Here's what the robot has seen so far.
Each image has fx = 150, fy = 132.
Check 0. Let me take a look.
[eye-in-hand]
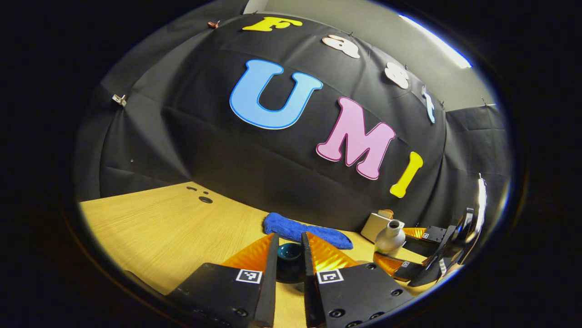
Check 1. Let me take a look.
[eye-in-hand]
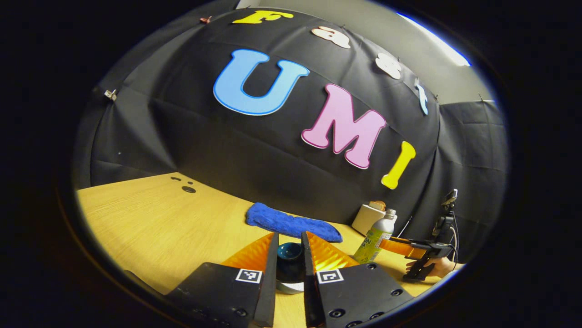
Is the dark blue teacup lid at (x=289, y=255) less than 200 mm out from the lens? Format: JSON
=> {"value": true}
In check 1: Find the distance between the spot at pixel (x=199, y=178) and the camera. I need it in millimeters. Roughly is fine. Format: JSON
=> {"value_mm": 550}
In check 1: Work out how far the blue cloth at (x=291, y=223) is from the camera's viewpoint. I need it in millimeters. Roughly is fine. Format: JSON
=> {"value_mm": 455}
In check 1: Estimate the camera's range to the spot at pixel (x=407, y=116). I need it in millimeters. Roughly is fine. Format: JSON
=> {"value_mm": 650}
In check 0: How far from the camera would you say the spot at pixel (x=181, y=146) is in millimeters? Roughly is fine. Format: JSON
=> {"value_mm": 522}
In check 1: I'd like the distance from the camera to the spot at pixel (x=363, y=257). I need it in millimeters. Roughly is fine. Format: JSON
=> {"value_mm": 268}
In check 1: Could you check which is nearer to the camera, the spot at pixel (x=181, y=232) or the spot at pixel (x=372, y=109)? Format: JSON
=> {"value": "spot at pixel (x=181, y=232)"}
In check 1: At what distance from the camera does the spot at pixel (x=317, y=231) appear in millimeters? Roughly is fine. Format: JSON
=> {"value_mm": 447}
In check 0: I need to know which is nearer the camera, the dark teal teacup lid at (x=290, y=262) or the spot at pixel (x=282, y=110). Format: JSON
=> {"value": "dark teal teacup lid at (x=290, y=262)"}
